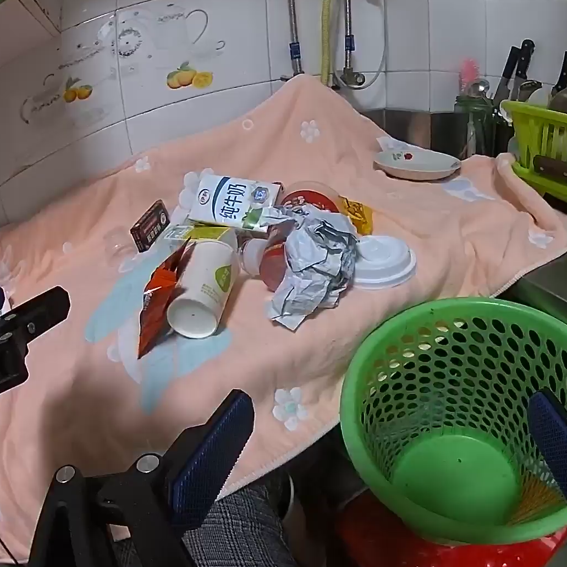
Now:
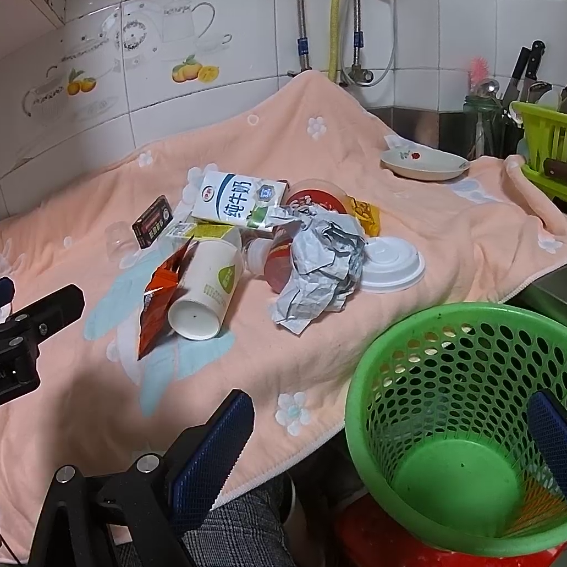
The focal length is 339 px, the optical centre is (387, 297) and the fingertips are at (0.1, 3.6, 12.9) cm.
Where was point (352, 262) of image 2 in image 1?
[344, 259]
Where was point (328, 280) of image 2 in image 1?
[321, 277]
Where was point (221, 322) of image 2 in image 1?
[218, 320]
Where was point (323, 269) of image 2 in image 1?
[316, 266]
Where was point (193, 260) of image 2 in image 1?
[190, 260]
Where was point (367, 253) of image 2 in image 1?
[359, 251]
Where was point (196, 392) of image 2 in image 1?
[195, 390]
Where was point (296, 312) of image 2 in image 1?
[290, 308]
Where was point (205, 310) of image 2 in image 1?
[203, 308]
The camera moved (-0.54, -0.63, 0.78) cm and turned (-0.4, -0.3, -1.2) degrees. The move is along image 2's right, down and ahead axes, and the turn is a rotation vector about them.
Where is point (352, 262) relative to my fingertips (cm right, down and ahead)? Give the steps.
In image 1: (344, 259)
Lens distortion: small
Corrected for the turn = (344, 259) rotated by (0.4, 0.3, 1.2) degrees = (347, 256)
Disparity in y = 256 - 262 = -6 px, too small to triangulate
Estimated depth: about 30.4 cm
Right of the camera = (x - centre x) * depth / focal length = (352 - 387) * 30.4 / 339 = -3.1 cm
Down from the camera = (y - centre y) * depth / focal length = (262 - 297) * 30.4 / 339 = -3.1 cm
From the fingertips = (right, down, depth) - fingertips = (-3.1, -3.1, 30.4) - (0.1, 3.6, 12.9) = (-3.2, -6.7, 17.5) cm
Between the fingers? no
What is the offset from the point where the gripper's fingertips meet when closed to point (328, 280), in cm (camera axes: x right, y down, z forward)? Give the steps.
In image 1: (321, 277)
Lens distortion: small
Corrected for the turn = (321, 277) rotated by (0.4, 0.3, 1.2) degrees = (323, 273)
Disparity in y = 273 - 280 = -7 px, too small to triangulate
Estimated depth: about 28.9 cm
Right of the camera = (x - centre x) * depth / focal length = (328 - 387) * 28.9 / 339 = -5.0 cm
Down from the camera = (y - centre y) * depth / focal length = (280 - 297) * 28.9 / 339 = -1.4 cm
From the fingertips = (right, down, depth) - fingertips = (-5.0, -1.4, 28.9) - (0.1, 3.6, 12.9) = (-5.1, -5.0, 16.0) cm
Between the fingers? no
